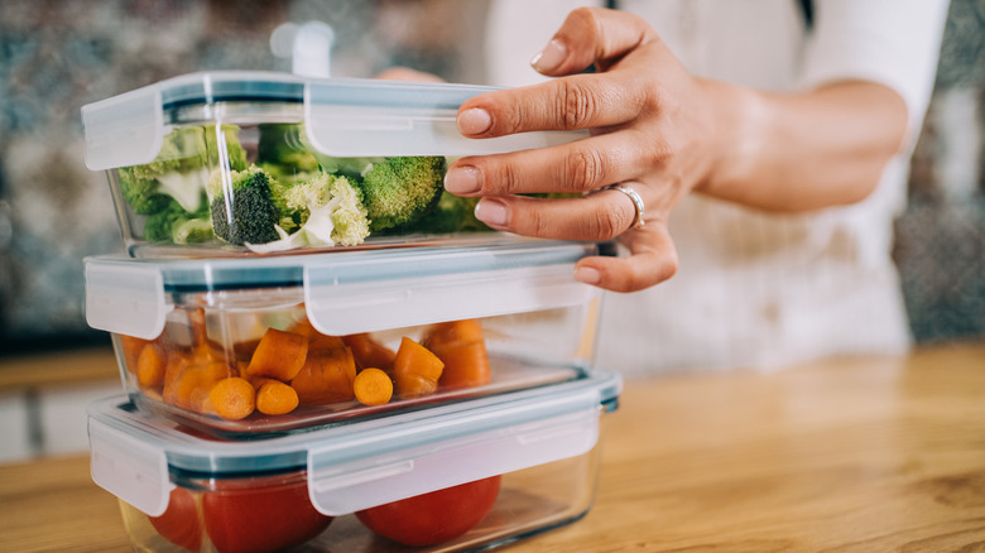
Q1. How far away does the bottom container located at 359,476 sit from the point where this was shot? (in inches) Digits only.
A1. 15.1

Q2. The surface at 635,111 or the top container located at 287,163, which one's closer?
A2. top container located at 287,163

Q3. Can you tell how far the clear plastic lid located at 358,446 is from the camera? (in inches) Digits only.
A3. 14.9

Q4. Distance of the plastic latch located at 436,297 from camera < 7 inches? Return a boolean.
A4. false

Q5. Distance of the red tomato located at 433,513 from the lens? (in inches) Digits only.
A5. 16.0

